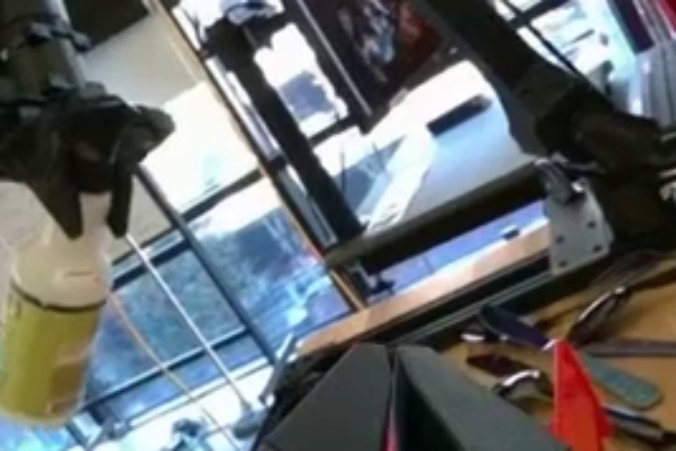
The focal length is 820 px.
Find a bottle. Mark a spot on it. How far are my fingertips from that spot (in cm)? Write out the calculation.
Where the fingertips would meet: pixel (392, 384), depth: about 11.0 cm
Bottle: pixel (59, 267), depth: about 55.9 cm
Ahead = object depth - fingertip depth = 55.9 - 11.0 = 44.9 cm
Right of the fingertips: about -18.5 cm
Down from the fingertips: about -0.1 cm
Distance = sqrt(ahead^2 + right^2 + down^2) = sqrt(44.9^2 + (-18.5)^2 + (-0.1)^2) = 48.6 cm
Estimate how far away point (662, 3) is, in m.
2.422
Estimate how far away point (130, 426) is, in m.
4.067
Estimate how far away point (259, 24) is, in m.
1.315
